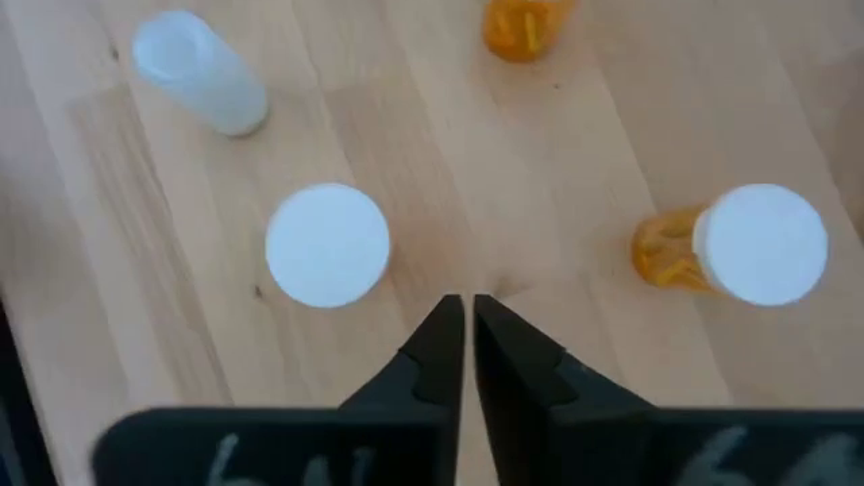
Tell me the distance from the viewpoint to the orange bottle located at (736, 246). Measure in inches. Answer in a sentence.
The z-distance from the camera to the orange bottle located at (736, 246) is 6.2 in.

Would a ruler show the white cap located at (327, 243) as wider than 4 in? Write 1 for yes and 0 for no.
0

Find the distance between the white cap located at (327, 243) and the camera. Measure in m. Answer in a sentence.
Measured from the camera, the white cap located at (327, 243) is 0.154 m away.

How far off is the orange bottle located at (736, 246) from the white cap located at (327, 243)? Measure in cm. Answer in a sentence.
The direct distance between the white cap located at (327, 243) and the orange bottle located at (736, 246) works out to 14.6 cm.

